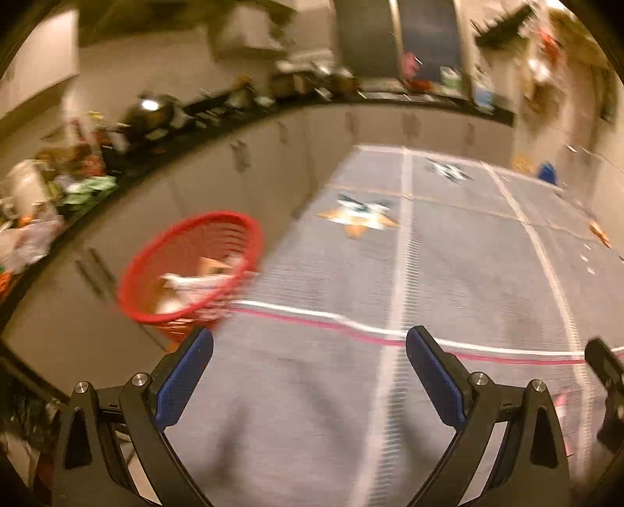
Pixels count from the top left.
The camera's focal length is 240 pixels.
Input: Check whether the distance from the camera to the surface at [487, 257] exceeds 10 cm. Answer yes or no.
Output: yes
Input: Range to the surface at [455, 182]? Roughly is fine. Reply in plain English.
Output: The camera's distance to the surface at [455, 182] comes out to 37 cm.
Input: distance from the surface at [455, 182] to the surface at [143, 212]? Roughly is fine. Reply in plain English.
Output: A straight line from the surface at [455, 182] to the surface at [143, 212] would be 84 cm long.
